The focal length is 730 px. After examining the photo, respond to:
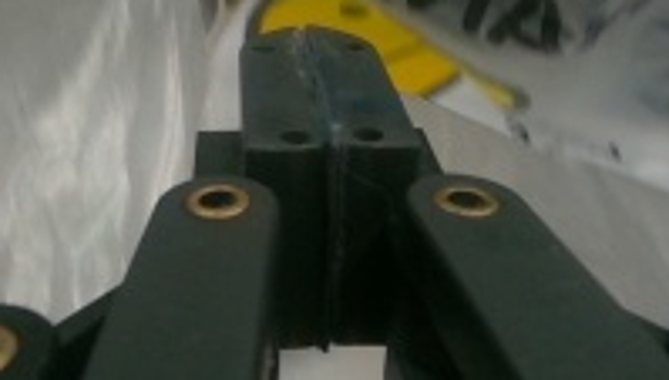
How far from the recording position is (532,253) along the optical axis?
7.3cm

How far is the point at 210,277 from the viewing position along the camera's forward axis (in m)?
0.066

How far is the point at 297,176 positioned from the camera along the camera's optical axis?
0.089 m

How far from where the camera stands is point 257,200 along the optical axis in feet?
0.258

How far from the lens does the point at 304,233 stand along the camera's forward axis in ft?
0.303

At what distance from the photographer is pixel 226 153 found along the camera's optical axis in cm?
9.8

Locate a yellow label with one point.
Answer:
[358, 28]

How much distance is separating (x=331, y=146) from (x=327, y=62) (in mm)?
30

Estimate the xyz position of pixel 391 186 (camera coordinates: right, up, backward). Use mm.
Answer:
(7, 1, -91)

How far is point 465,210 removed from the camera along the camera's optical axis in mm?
84

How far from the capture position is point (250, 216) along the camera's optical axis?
76 millimetres

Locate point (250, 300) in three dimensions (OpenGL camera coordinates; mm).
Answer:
(-7, -10, -64)
